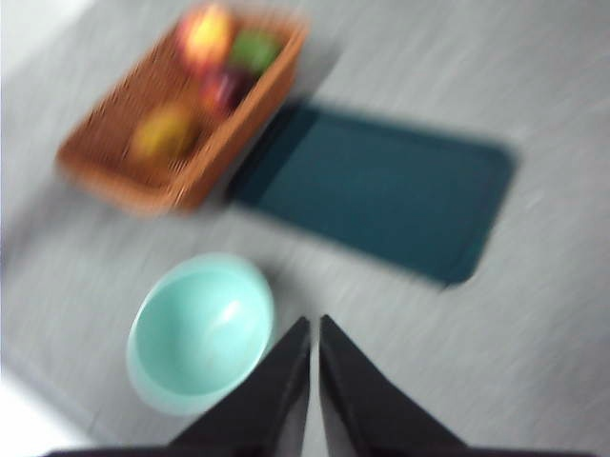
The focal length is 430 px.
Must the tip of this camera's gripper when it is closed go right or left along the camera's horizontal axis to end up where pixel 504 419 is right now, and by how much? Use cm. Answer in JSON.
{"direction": "right", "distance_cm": 13.7}

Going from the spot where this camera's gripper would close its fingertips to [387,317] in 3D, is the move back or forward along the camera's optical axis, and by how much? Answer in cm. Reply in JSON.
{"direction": "forward", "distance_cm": 24.4}

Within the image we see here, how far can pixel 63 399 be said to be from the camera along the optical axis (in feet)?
1.321

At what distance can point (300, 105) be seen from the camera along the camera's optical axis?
1.677 ft

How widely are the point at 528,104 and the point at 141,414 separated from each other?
474mm

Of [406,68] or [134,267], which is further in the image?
[406,68]

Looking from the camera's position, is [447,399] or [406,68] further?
[406,68]

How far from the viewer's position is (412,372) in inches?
13.46

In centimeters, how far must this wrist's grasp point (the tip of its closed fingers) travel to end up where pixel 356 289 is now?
26.7

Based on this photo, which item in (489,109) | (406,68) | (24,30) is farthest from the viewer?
(24,30)

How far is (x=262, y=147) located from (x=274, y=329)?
216 mm

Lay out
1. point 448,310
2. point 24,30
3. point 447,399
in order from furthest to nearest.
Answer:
1. point 24,30
2. point 448,310
3. point 447,399

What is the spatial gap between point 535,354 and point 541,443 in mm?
61

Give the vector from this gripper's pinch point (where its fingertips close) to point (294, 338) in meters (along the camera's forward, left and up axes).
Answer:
(-0.018, 0.005, 0.002)

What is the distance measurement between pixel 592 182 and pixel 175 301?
388mm

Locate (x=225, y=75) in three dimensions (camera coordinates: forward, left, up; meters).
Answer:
(0.478, 0.097, 0.168)

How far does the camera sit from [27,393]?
16.31 inches

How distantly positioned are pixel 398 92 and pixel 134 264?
0.347 m

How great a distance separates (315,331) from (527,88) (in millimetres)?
332

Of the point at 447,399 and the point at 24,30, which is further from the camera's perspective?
the point at 24,30

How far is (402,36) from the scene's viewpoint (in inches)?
21.04

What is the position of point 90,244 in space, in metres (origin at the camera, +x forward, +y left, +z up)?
(0.488, 0.251, -0.019)

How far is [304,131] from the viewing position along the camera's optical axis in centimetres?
49.1

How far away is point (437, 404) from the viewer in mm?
327

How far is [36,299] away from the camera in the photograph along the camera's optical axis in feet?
1.534

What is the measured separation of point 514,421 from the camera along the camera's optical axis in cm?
30.9

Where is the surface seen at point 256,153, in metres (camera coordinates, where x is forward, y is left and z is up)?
(0.493, 0.064, 0.085)
